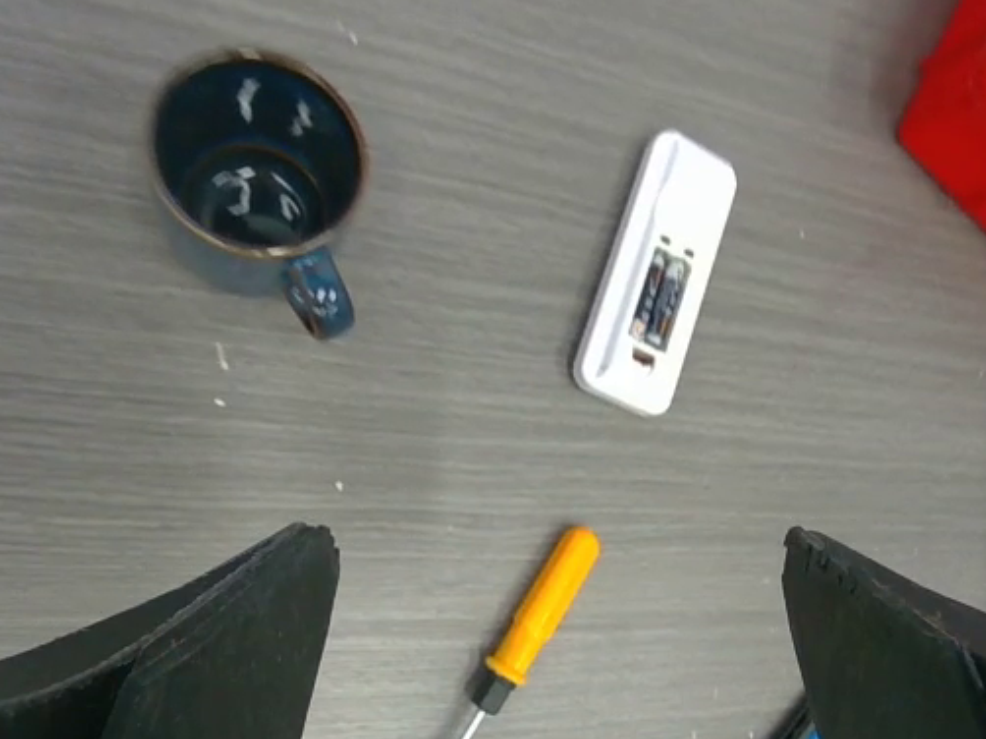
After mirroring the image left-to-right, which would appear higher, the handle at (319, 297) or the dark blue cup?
the dark blue cup

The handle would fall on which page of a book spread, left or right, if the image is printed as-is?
left

